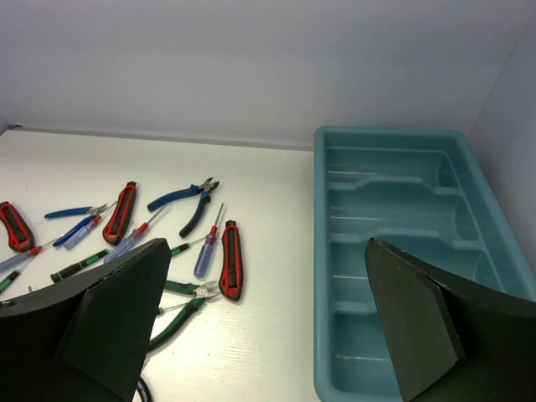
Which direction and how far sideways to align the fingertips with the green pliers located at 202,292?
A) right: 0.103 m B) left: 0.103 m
B)
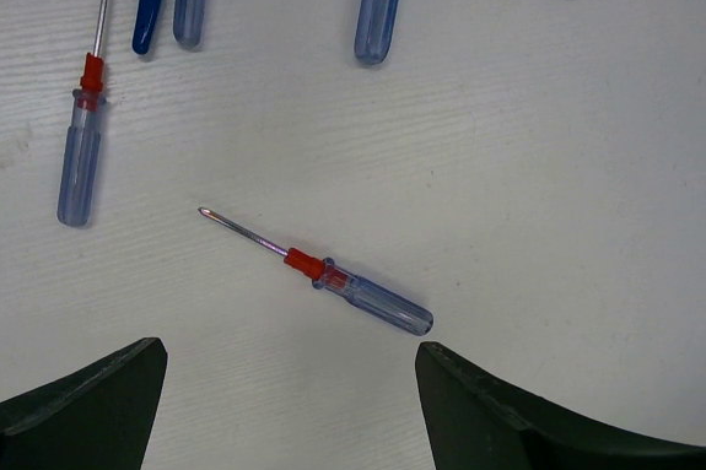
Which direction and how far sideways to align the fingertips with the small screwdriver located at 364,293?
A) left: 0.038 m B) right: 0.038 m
B)
